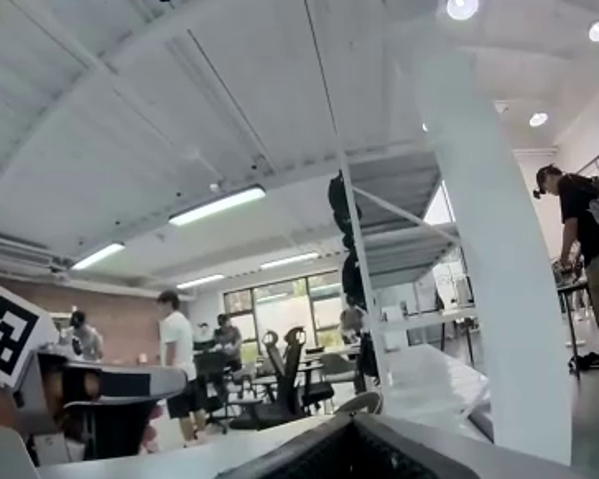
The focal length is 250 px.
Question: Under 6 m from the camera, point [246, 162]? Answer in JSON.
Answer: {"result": true}

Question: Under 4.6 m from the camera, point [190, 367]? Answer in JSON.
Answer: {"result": true}

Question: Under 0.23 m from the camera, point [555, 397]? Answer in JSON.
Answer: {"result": false}

